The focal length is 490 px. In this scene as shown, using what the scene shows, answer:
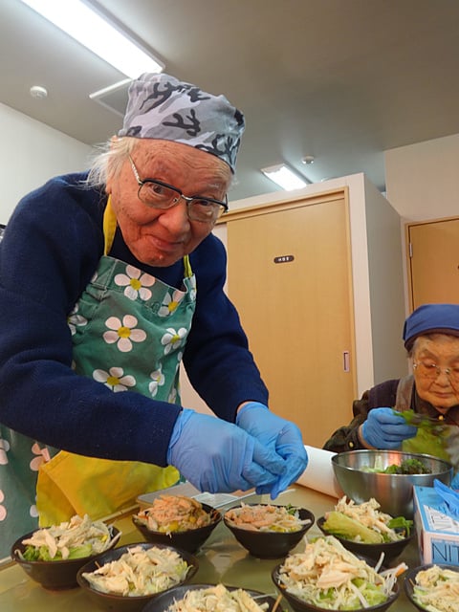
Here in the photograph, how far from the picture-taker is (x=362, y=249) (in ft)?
10.0

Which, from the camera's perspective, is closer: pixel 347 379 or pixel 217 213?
pixel 217 213

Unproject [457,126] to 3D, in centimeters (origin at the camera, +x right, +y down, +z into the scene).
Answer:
(184, -144, 396)

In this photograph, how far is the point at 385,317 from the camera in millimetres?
3350

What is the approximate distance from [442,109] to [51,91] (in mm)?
2890

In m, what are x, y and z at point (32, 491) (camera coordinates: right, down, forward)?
(-0.46, 0.43, 1.14)

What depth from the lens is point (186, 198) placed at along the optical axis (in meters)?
1.00

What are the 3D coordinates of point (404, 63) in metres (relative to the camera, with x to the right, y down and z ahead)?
(1.13, -1.56, 3.18)

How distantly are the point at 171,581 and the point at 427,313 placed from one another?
44.9 inches

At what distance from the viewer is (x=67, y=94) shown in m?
3.54

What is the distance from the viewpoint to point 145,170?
3.30 feet

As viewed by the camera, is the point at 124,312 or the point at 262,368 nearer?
the point at 124,312

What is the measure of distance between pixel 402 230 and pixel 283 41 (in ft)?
5.98

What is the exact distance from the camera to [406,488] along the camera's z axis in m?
0.98

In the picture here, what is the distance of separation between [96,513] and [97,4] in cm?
267

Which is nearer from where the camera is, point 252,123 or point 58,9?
point 58,9

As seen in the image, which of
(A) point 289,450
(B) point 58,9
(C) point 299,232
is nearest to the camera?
(A) point 289,450

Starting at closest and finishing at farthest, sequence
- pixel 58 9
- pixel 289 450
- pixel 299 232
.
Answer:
pixel 289 450 → pixel 58 9 → pixel 299 232

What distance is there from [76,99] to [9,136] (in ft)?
1.91

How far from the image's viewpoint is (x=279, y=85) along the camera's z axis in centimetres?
339

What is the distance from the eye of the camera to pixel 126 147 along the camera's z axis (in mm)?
1068

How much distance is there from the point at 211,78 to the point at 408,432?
8.99ft

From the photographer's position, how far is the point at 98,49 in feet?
9.82
